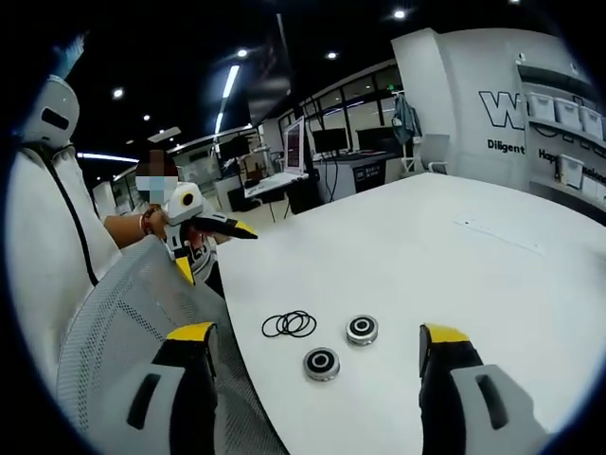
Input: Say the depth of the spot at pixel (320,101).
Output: Approx. 14.2 feet
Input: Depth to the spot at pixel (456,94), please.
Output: Approx. 4.4 feet
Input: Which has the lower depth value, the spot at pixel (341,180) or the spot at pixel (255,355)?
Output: The spot at pixel (255,355)
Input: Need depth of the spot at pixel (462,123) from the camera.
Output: Approx. 4.9 feet
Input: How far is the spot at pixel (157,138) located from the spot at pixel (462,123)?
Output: Approx. 18.9 feet
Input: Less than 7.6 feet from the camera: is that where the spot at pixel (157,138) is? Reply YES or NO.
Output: NO
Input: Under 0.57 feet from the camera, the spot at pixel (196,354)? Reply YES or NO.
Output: YES
